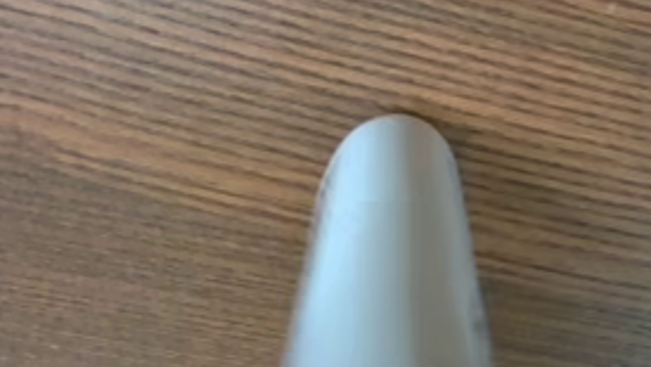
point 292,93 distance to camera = 158 millimetres
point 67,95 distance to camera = 166 millimetres
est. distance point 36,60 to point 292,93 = 51 millimetres
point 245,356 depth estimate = 185 millimetres
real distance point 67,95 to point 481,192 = 87 millimetres
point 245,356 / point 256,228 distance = 35 millimetres
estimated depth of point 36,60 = 164 millimetres
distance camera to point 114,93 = 164 millimetres
